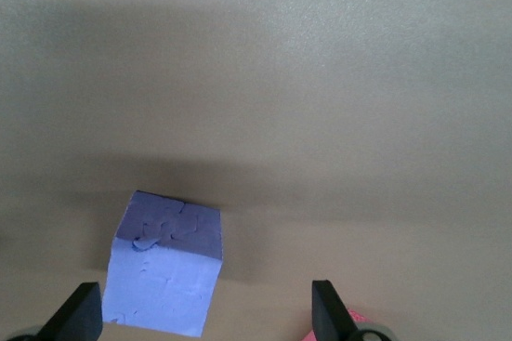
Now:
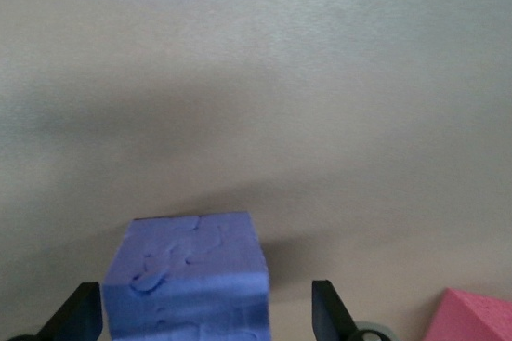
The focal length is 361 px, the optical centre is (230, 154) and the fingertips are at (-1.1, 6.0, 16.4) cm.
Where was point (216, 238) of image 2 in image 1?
[194, 225]
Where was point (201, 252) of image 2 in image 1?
[182, 232]
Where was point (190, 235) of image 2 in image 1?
[176, 217]
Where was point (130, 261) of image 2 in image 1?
[133, 224]
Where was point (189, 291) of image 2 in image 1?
[169, 258]
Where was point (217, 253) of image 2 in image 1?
[193, 236]
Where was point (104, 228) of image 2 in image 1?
[113, 189]
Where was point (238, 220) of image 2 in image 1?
[211, 215]
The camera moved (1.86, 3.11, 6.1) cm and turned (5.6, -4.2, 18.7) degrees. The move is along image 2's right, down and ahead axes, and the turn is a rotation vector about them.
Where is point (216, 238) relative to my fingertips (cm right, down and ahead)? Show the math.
Match in image 1: (194, 225)
Lens distortion: small
With the camera's turn undone = (194, 225) rotated by (-5.6, 4.2, -18.7) degrees = (251, 265)
Shift in x = 251 - 216 = 35 px
Pixels from centre = 251 - 230 = 21 px
Depth = (focal length × move right - pixels from centre × move ahead) / shift = (361 × 1.86 - 21 × 6.1) / 35 = (671.46 - 128.1) / 35 = 543.36 / 35 = 15.5 cm
Right of the camera = (x - centre x) × depth / focal length = (216 - 230) × 15.5 / 361 = -0.6 cm
Down from the camera = (y - centre y) × depth / focal length = (238 - 154) × 15.5 / 361 = 3.6 cm
From the fingertips = (right, down, depth) - fingertips = (-0.6, 3.6, 15.5) - (-1.1, 6.0, 16.4) = (0.5, -2.4, -0.9) cm
Between the fingers? no
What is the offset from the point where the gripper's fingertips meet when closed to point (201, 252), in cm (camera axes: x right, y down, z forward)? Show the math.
Match in image 1: (182, 232)
Lens distortion: small
With the camera's turn undone = (182, 232) rotated by (-5.6, 4.2, -18.7) degrees = (241, 276)
Shift in x = 241 - 201 = 40 px
Pixels from centre = 241 - 230 = 11 px
Depth = (focal length × move right - pixels from centre × move ahead) / shift = (361 × 1.86 - 11 × 6.1) / 40 = (671.46 - 67.1) / 40 = 604.36 / 40 = 15.1 cm
Right of the camera = (x - centre x) × depth / focal length = (201 - 230) × 15.1 / 361 = -1.2 cm
Down from the camera = (y - centre y) × depth / focal length = (252 - 154) × 15.1 / 361 = 4.1 cm
From the fingertips = (right, down, depth) - fingertips = (-1.2, 4.1, 15.1) - (-1.1, 6.0, 16.4) = (-0.1, -1.9, -1.3) cm
Between the fingers? no
